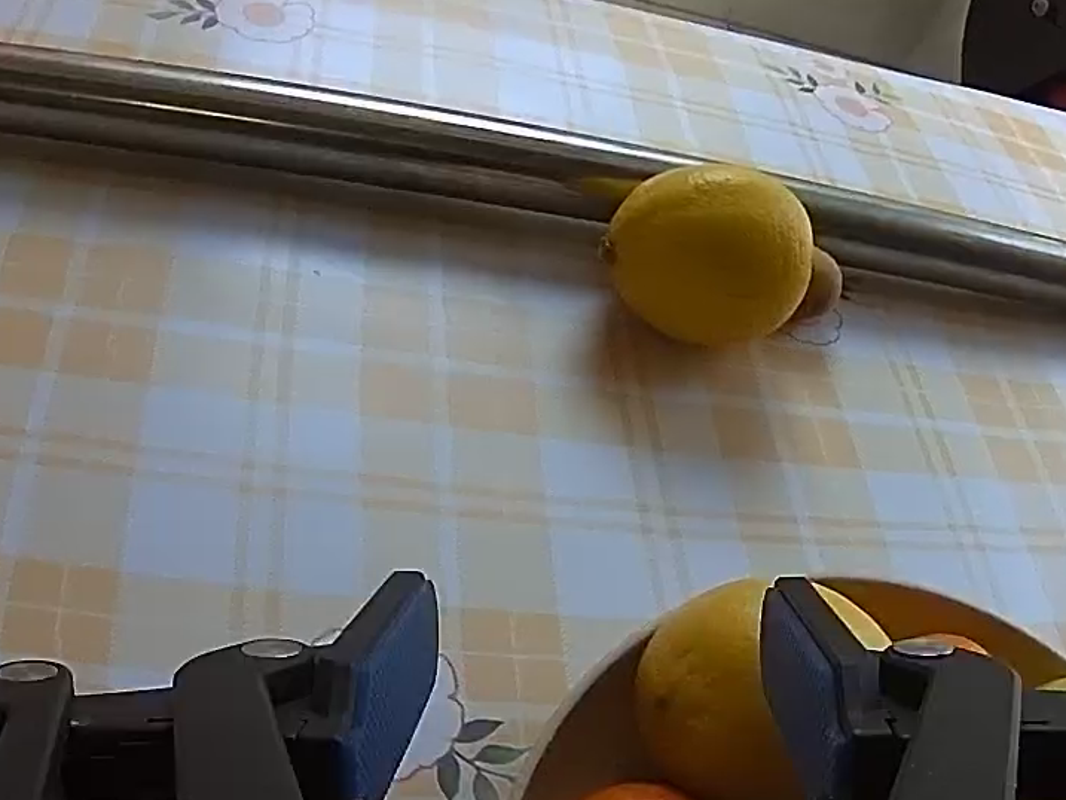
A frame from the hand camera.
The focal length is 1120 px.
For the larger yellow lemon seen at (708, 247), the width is 2.4 inches.
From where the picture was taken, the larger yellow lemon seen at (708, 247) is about 12.4 inches away.
